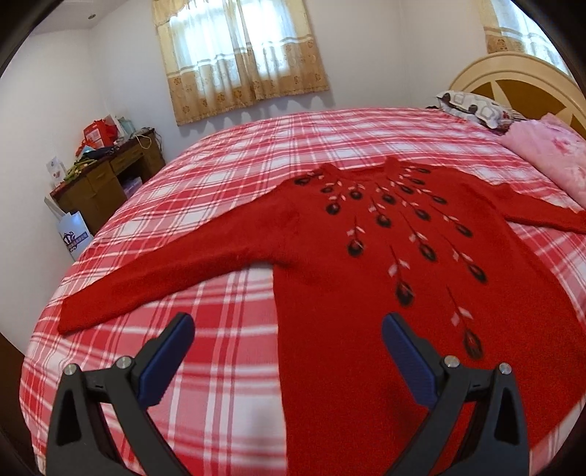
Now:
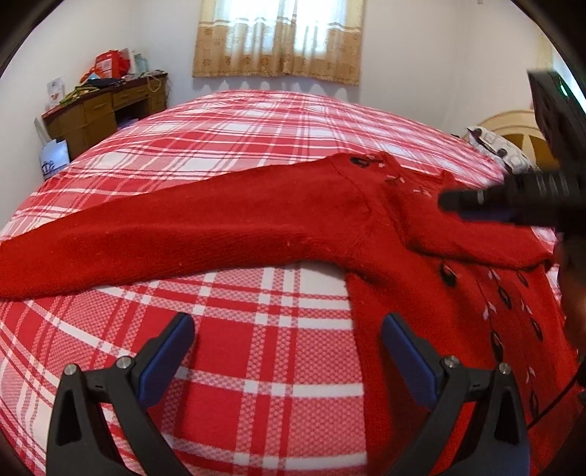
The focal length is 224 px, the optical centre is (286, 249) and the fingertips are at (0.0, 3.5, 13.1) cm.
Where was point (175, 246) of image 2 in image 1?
[177, 274]
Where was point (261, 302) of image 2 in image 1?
[225, 298]
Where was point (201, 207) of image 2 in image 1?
[193, 248]
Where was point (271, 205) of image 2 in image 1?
[234, 235]
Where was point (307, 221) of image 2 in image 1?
[255, 239]
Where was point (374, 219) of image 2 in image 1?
[300, 224]
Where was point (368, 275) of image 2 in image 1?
[284, 265]
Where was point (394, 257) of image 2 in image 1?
[307, 248]
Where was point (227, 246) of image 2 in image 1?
[205, 268]
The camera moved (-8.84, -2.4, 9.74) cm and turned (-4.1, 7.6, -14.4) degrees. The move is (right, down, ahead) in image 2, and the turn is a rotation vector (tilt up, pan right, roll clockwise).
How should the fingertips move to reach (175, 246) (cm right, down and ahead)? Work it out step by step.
Match in image 1: (177, 274)
Lens distortion: too large to triangulate
Depth ≈ 14.3 cm
Right of the camera ≈ -7.7 cm
Down from the camera ≈ -0.3 cm
From the fingertips = (right, down, depth) - fingertips = (-7.7, -0.3, 14.3) - (0.0, 3.5, 13.1) = (-7.7, -3.8, 1.2) cm
Between the fingers? no
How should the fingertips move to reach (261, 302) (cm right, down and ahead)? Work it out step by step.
Match in image 1: (225, 298)
Lens distortion: small
Without the rotation = (225, 298) rotated by (4.1, -7.6, 14.4) degrees = (184, 263)
Parallax in x = 184 - 261 = -77 px
Pixels from centre = 184 - 286 = -102 px
Depth = (focal length * move right - pixels from centre * move ahead) / parallax = (224 * (-8.84) - (-102) * 9.74) / (-77) = (-1980.16 - (-993.48)) / (-77) = -986.68 / (-77) = 12.8 cm
Right of the camera = (x - centre x) * depth / focal length = (261 - 286) * 12.8 / 224 = -1.4 cm
Down from the camera = (y - centre y) * depth / focal length = (302 - 249) * 12.8 / 224 = 3.0 cm
From the fingertips = (right, down, depth) - fingertips = (-1.4, 3.0, 12.8) - (0.0, 3.5, 13.1) = (-1.4, -0.5, -0.3) cm
Between the fingers? yes
